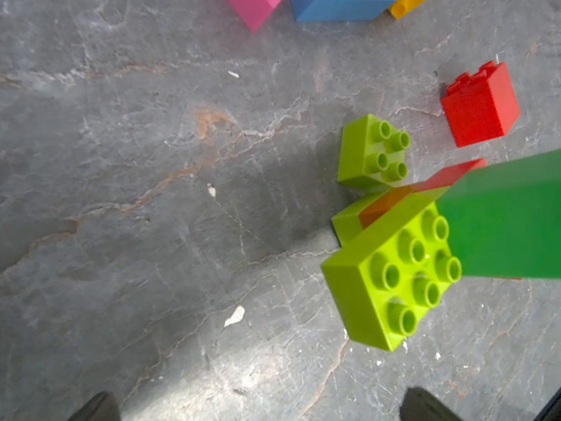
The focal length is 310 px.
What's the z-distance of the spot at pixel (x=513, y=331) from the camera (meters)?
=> 0.293 m
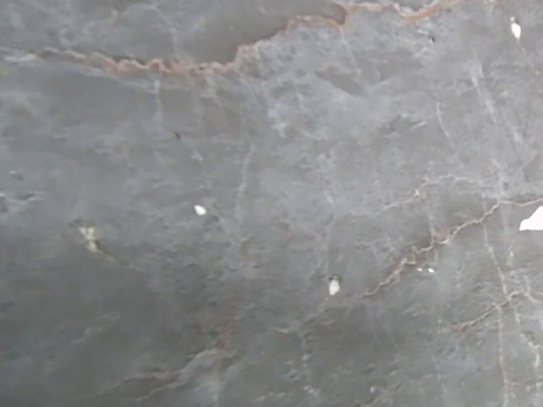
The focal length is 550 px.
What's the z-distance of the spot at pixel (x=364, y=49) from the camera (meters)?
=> 0.143 m
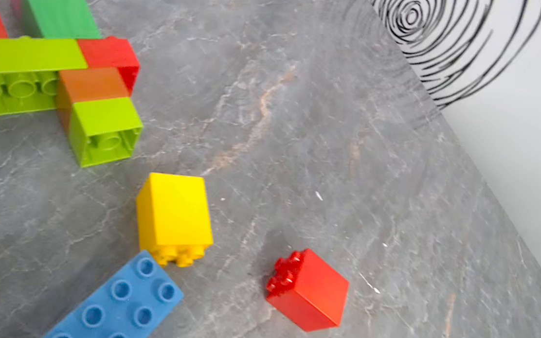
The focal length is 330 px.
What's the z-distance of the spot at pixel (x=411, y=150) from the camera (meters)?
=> 0.432 m
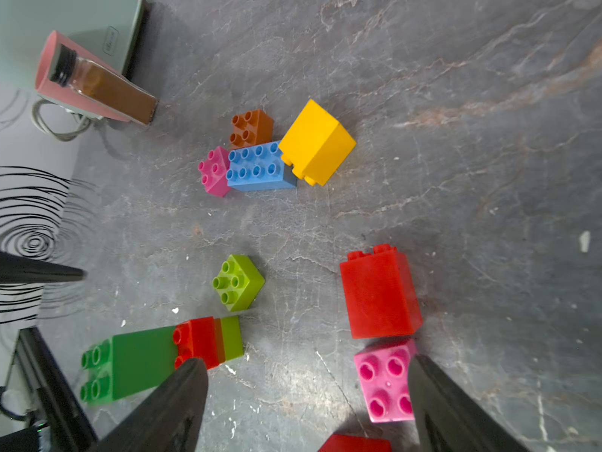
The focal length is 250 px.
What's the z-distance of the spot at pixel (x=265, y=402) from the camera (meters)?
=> 0.196 m
